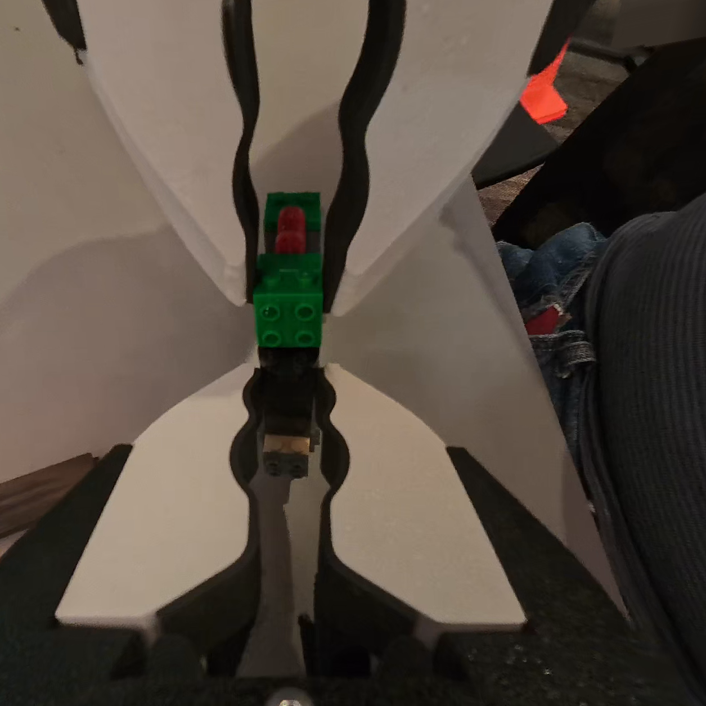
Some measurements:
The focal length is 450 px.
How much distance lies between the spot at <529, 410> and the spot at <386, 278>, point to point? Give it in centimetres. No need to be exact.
10
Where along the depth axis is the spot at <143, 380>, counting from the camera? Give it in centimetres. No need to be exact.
17
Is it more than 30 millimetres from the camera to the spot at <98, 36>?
Yes
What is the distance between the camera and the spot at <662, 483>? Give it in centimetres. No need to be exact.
22
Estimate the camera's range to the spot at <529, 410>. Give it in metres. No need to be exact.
0.24
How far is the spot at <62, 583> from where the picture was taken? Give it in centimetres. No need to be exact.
6
